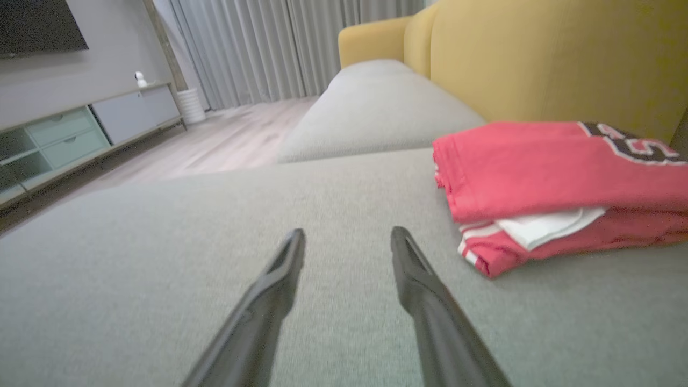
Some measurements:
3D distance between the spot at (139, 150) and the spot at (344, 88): 2.3 m
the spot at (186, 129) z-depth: 2.9 m
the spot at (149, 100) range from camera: 2.4 m
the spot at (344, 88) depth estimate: 1.2 m
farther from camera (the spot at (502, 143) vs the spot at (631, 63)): the spot at (631, 63)
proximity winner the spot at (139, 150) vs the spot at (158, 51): the spot at (139, 150)
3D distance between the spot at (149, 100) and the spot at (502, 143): 3.0 m
